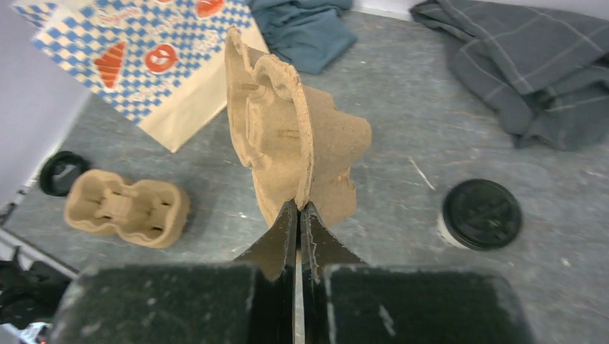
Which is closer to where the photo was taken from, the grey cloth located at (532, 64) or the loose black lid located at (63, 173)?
grey cloth

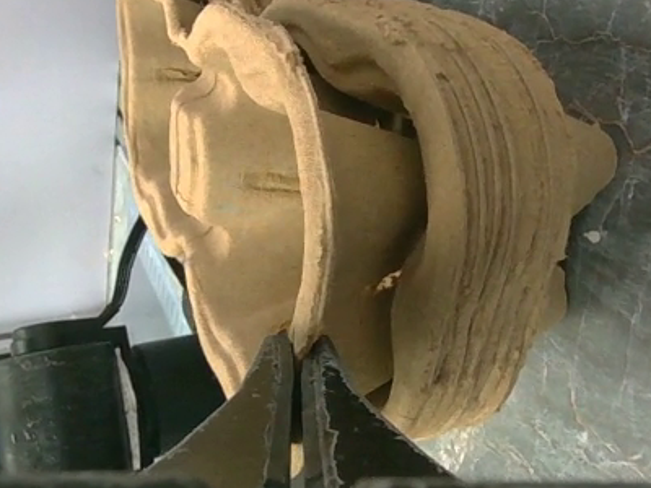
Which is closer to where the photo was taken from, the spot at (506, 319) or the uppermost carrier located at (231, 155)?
spot at (506, 319)

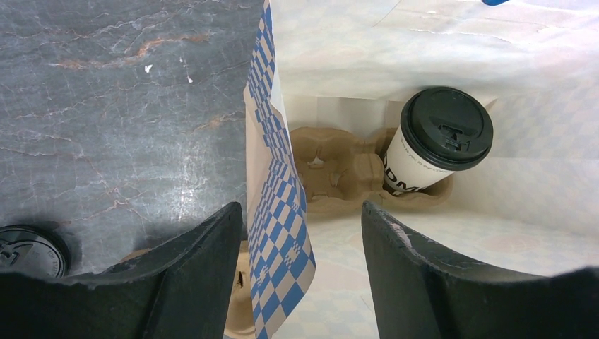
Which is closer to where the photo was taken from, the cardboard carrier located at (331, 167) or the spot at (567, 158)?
spot at (567, 158)

